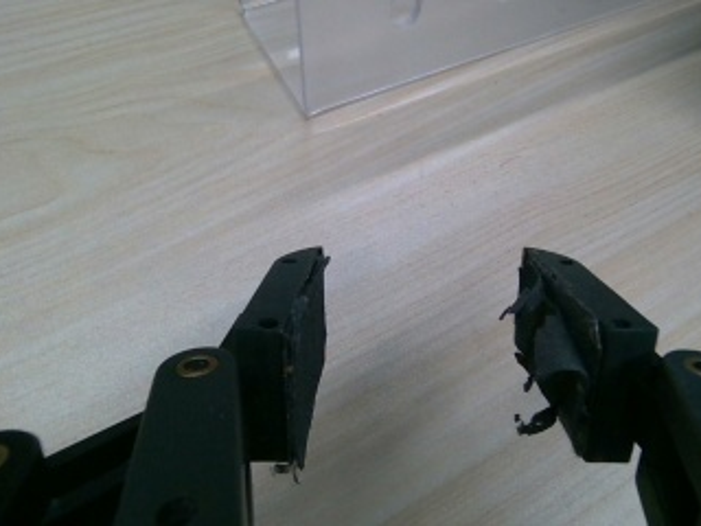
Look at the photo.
If I'm looking through this camera, how far away is the spot at <465, 310>?
(A) 0.137 m (B) 0.072 m (C) 0.038 m (D) 0.020 m
A
Between the spot at <618, 432> and the spot at <349, 264>, what's closest to the camera?
(A) the spot at <618, 432> (B) the spot at <349, 264>
A
Say the depth of the spot at <121, 360>.
(A) 0.130 m (B) 0.245 m (C) 0.461 m (D) 0.871 m
A
Let me know the depth of the spot at <90, 266>.
(A) 0.142 m (B) 0.076 m
A
Next, the distance between the spot at <618, 432> and the spot at <349, 264>.
(A) 0.089 m (B) 0.131 m (C) 0.061 m
A
Of the spot at <329, 237> and the spot at <66, 101>, is the latter farther from the camera?
(A) Yes (B) No
A
